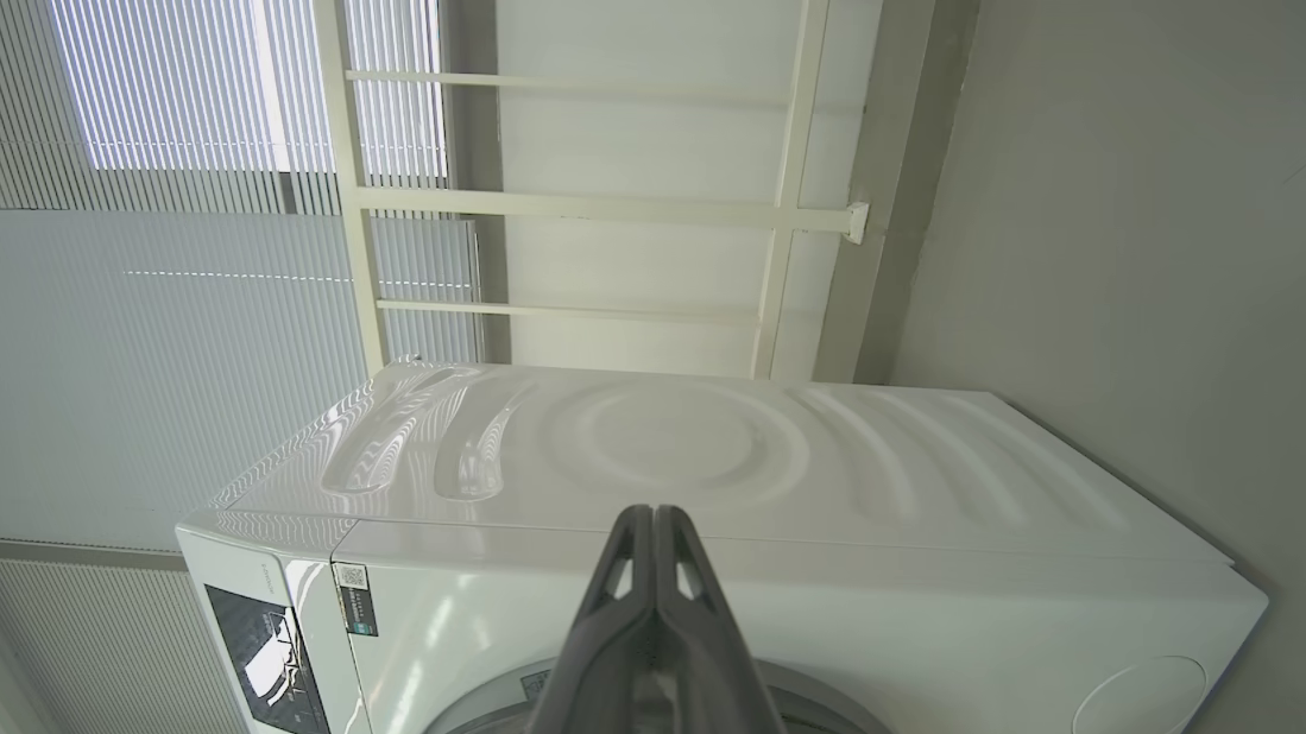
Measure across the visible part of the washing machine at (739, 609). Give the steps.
Physical size ~ 75.1 cm
Edge pixels: (203, 609), (1263, 609)
Size in pixels = 1263 - 203 = 1060 px
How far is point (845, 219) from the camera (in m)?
0.981
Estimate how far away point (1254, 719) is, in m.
0.390
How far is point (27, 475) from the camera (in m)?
1.335
